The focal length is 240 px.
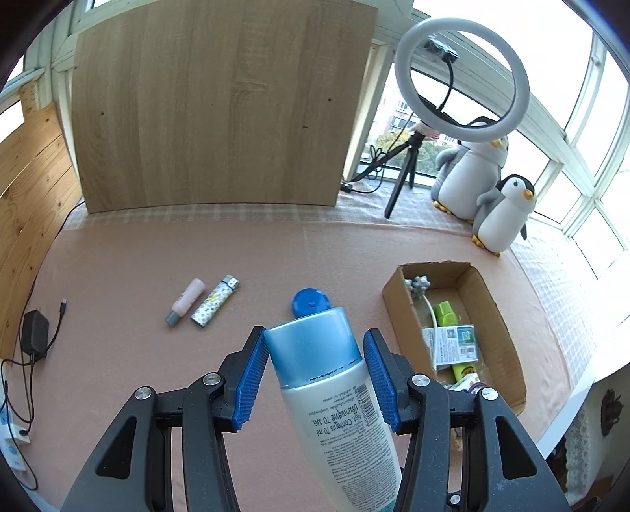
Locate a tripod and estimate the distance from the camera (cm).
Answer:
(411, 155), 44.2 cm

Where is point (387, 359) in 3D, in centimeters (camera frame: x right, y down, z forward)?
(2.8, 3.6, 8.7)

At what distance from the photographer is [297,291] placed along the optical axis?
1.115 feet

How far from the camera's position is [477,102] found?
16.71 inches

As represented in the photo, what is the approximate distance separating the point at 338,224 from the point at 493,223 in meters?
0.38

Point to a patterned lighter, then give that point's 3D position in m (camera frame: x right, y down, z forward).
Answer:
[216,301], at (-0.129, 0.043, 0.293)

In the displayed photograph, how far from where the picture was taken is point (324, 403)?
0.09 meters

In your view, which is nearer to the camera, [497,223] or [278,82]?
[278,82]

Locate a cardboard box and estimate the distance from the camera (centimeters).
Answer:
(504, 336), 28.5 centimeters

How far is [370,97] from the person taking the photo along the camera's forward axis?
39.0cm

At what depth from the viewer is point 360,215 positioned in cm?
47.8

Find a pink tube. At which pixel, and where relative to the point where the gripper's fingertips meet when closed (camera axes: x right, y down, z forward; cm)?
(185, 301), offset (-16.7, 0.8, 14.6)

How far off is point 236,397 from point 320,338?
0.04 metres

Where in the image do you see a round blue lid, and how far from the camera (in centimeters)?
(310, 301), 31.9 centimeters

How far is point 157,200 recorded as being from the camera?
38.5cm

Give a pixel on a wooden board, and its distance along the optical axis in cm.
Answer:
[213,106], 30.2 cm

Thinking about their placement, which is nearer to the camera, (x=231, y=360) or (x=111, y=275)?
(x=231, y=360)

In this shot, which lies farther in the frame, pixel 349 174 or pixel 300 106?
pixel 349 174

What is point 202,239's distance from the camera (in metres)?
0.36

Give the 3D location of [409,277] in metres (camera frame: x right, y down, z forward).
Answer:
(0.138, 0.014, 0.340)

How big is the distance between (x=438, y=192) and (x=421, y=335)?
467mm

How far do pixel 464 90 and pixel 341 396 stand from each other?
67.6 cm

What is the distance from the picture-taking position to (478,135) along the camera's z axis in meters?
0.33
